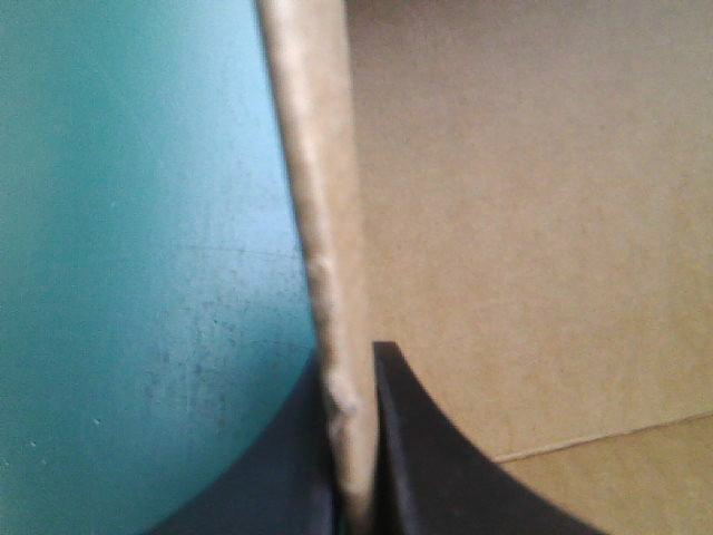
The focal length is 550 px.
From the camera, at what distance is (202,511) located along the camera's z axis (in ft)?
0.20

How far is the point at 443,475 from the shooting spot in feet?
0.23

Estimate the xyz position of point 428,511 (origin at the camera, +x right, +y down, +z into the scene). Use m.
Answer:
(0.008, 0.030, 0.062)

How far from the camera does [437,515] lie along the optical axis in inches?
2.39

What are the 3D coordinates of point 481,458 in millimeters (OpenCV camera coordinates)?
(17, 29, 75)

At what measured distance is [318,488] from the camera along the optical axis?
2.65 inches

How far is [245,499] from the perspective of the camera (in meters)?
0.07

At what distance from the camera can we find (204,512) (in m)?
0.06

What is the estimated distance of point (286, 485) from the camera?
68 mm

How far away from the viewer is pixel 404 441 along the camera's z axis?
0.08 meters

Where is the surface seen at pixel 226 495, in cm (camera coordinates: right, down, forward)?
(-1.5, 3.0, 6.6)

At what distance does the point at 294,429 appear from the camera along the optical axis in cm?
8.3
